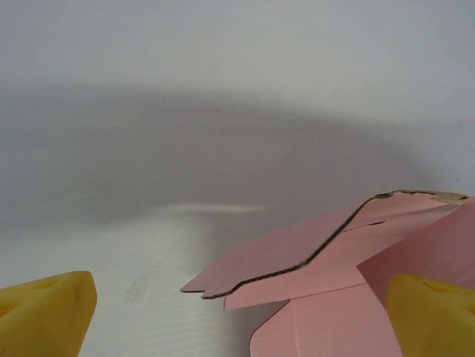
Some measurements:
jaw alignment to the paper box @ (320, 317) (centimeters) = right by 6.1, down by 11.7
the paper box approach depth from the jaw tips (centimeters) = 8.1
